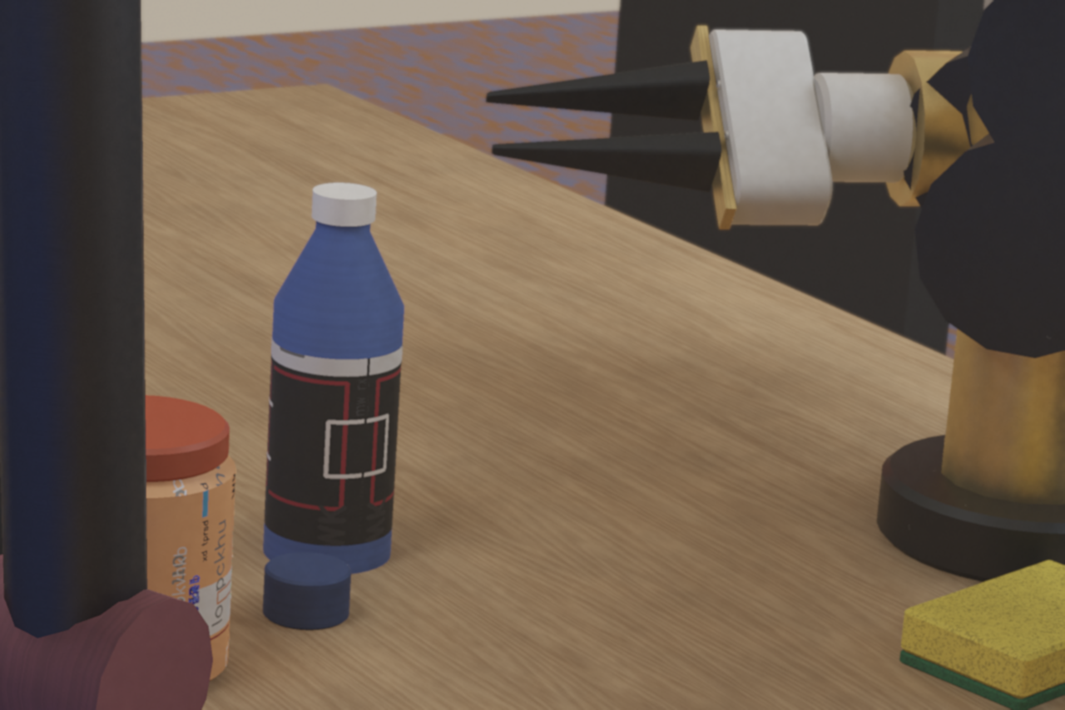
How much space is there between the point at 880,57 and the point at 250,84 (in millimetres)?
2376

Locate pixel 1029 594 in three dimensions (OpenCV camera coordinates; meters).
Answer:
(0.232, 0.112, 1.500)

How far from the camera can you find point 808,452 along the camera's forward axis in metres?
1.758

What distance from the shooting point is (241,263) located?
6.692 ft

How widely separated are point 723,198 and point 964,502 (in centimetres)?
21.4

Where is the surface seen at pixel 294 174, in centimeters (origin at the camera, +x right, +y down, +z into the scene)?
(-16.8, -12.8, 226.3)

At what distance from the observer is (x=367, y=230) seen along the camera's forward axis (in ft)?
4.965

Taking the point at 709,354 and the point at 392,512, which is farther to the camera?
the point at 709,354

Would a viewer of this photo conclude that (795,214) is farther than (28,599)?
Yes

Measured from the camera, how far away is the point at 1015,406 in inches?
62.41

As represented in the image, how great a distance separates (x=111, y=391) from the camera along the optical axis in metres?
1.022

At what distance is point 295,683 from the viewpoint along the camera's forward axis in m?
1.413

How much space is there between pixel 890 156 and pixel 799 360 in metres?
0.235

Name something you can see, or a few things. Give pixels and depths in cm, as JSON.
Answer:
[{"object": "cylinder", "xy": [306, 591], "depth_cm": 146.4}]

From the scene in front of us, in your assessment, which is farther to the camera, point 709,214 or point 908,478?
point 709,214

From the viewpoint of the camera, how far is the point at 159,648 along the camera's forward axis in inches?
41.56

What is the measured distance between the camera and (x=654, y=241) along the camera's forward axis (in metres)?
2.154

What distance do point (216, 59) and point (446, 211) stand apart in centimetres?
409.9
